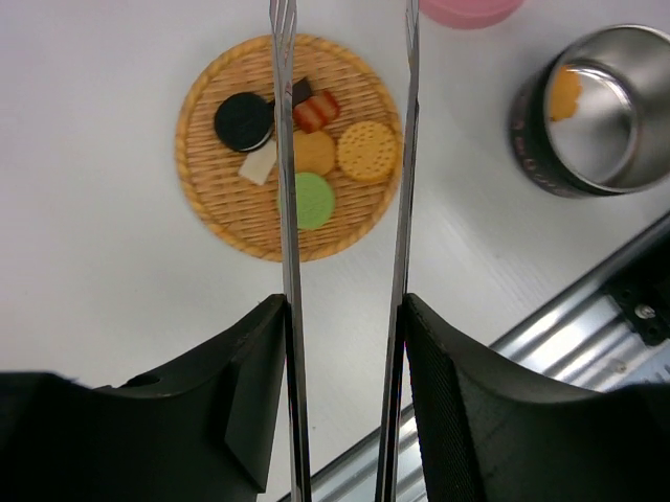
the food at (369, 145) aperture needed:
46 millimeters
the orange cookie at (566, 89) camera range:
327 millimeters
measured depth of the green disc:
319 millimeters
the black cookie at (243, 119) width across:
44 millimeters
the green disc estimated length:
42 millimeters
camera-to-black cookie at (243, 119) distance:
308 millimeters
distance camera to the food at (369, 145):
315 millimeters
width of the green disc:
29 millimeters
